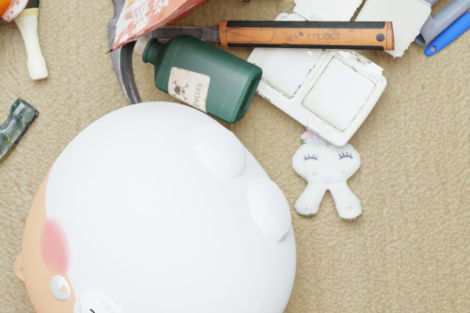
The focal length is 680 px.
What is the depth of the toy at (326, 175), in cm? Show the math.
Edge pixels: (309, 129), (309, 217)
Physical span ≈ 10.0 cm
Apparent span = 217 - 129 = 88 px
Distance = focal length × physical span / apparent span = 680 × 10.0 / 88 = 77.3 cm
